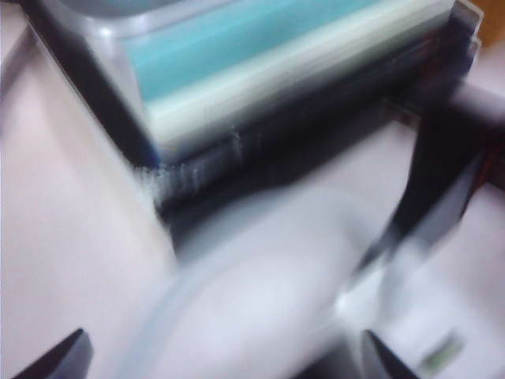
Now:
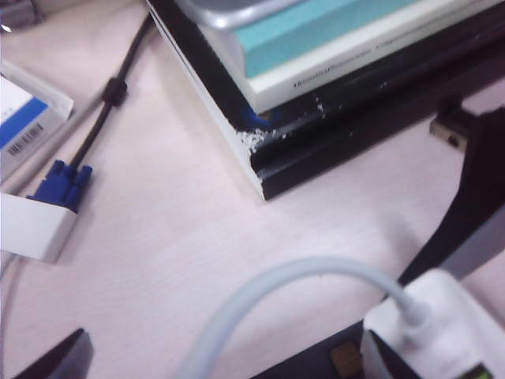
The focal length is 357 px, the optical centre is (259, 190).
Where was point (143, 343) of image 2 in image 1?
out of view
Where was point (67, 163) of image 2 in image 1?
out of view
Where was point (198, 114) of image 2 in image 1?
[88, 149]
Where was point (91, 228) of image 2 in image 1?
out of view
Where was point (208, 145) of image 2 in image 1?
[102, 186]
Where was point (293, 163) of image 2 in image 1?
[209, 203]
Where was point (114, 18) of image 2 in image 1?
out of view
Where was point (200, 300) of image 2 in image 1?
out of view
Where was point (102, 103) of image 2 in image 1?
out of view
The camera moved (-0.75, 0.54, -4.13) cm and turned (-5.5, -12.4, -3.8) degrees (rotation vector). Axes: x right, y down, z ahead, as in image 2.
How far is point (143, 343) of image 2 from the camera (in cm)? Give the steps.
Match in image 1: out of view, so can't triangulate
Depth by eye ~ 22.4 cm
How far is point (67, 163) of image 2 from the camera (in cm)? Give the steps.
Match in image 1: out of view, so can't triangulate
Depth by eye ~ 28.8 cm
